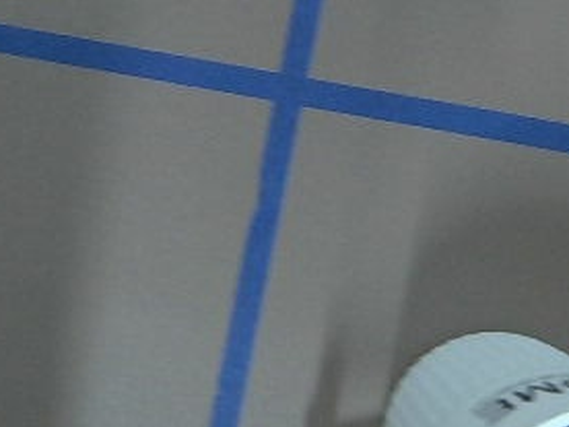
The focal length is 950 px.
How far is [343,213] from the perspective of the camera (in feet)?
1.133

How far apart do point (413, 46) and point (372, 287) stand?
86mm

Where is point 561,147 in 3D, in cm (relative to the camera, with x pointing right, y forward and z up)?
(9.6, 35.1, 2.4)

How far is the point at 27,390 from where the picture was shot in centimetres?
33.9

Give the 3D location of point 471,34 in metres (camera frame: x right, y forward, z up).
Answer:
(0.065, 0.344, 0.063)

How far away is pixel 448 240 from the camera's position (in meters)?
0.351

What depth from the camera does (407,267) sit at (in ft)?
1.148

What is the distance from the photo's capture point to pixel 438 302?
35.2 centimetres

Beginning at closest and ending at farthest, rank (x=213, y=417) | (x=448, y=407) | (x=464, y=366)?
(x=448, y=407) → (x=464, y=366) → (x=213, y=417)

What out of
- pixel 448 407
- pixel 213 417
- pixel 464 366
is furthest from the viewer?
pixel 213 417

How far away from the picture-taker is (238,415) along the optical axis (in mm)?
348

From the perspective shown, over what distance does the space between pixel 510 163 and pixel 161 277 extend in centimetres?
12.9

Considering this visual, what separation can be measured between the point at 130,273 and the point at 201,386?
0.047 meters

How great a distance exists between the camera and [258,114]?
0.338 meters

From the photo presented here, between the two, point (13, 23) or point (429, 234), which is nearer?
point (13, 23)

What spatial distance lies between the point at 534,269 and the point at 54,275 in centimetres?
16.9

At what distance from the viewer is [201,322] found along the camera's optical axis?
1.127ft

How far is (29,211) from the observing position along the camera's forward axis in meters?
0.332

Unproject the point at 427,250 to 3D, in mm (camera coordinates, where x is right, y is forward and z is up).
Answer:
(50, 350, -13)

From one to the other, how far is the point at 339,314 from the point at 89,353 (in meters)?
0.090

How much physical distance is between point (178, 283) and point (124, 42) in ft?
0.289

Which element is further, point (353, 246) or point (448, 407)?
point (353, 246)

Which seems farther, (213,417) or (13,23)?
(213,417)
